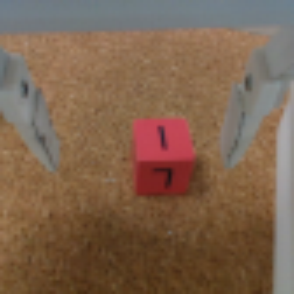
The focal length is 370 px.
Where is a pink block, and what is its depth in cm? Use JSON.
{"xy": [166, 155], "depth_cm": 21.6}
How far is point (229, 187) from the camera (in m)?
0.248
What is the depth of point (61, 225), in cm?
22.1
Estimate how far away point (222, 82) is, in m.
0.319
